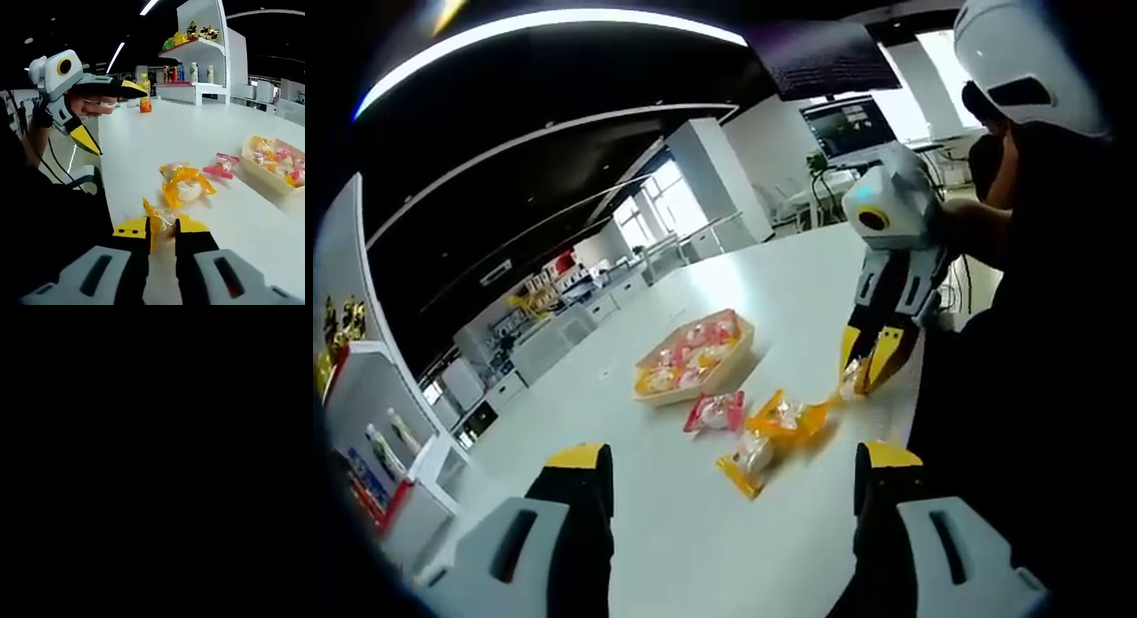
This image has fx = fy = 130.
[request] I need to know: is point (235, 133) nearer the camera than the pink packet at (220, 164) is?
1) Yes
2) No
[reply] 2) No
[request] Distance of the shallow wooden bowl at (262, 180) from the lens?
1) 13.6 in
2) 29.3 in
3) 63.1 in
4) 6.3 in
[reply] 4) 6.3 in
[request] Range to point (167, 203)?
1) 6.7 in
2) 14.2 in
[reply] 1) 6.7 in
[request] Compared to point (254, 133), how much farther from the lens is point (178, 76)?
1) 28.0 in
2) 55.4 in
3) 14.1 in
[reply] 1) 28.0 in
